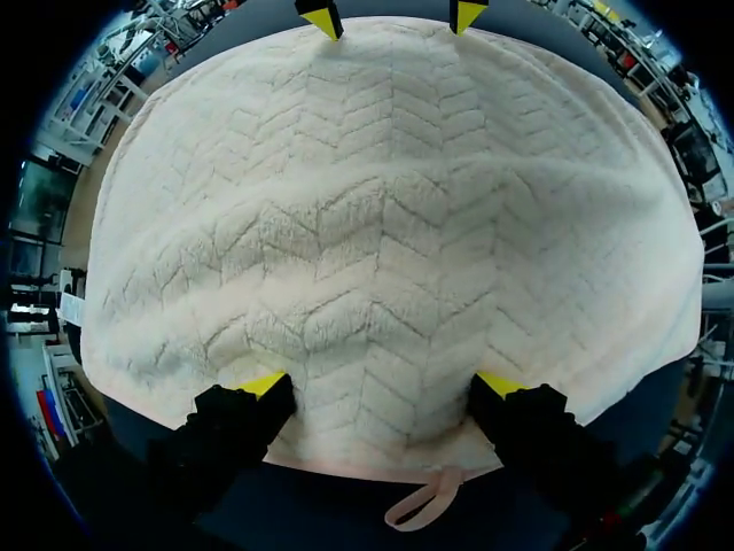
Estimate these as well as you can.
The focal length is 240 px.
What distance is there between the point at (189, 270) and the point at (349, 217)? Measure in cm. About 8.6 centimeters.
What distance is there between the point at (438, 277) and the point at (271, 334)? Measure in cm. About 7.3 centimeters.
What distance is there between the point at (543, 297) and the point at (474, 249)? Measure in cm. About 4.2 centimeters.
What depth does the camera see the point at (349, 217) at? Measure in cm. About 9.7 centimeters.
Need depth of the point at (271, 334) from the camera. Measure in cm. About 9.4 centimeters.
